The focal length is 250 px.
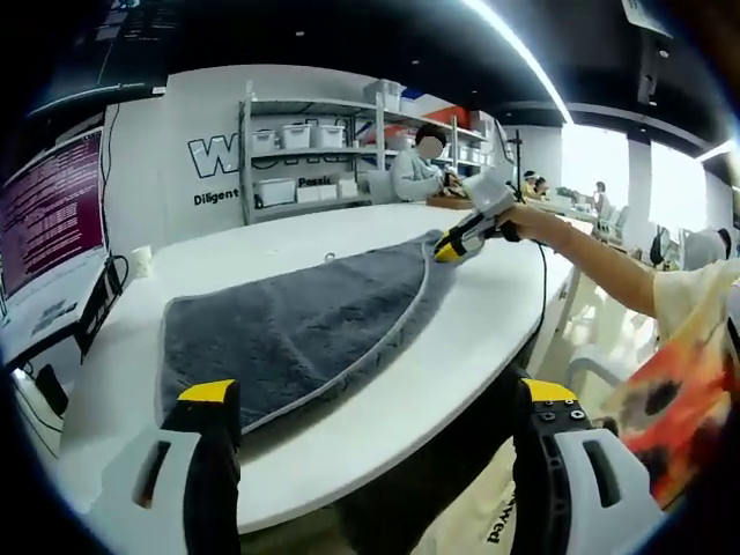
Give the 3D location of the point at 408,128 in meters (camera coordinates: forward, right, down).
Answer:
(3.254, 0.521, -2.278)

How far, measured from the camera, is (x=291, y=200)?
2.363m

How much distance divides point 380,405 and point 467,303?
22.0cm

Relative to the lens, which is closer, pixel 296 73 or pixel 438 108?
pixel 296 73

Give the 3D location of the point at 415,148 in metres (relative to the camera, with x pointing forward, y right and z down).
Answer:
(1.629, 0.303, -0.956)

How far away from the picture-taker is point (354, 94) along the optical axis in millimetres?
2659

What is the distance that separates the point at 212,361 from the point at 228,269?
34.7 cm

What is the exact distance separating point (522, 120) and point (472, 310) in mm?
6069

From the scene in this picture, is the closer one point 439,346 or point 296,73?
point 439,346

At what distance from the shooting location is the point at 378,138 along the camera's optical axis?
8.097 feet

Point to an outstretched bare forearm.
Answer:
(596, 264)

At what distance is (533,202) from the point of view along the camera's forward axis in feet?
8.622

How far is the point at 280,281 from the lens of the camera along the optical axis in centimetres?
41.5

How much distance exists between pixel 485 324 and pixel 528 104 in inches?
230.93

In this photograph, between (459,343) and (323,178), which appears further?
(323,178)

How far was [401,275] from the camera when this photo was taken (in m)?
0.435

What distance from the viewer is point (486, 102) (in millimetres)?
3796

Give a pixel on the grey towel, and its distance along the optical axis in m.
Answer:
[295,330], 0.282 m

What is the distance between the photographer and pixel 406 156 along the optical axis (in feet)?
5.188
